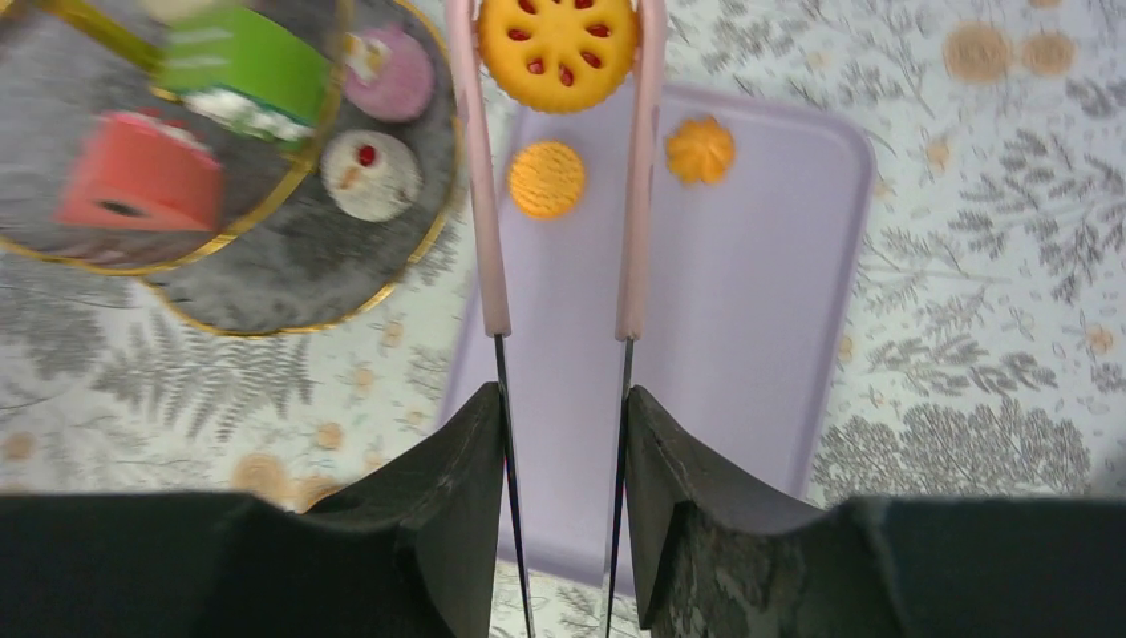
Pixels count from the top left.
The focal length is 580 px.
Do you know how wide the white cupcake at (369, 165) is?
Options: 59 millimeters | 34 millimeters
59 millimeters

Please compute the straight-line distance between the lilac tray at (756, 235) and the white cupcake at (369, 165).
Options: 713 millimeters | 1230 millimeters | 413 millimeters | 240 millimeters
240 millimeters

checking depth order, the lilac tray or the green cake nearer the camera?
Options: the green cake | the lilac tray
the green cake

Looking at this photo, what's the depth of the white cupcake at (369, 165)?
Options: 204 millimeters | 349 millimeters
349 millimeters

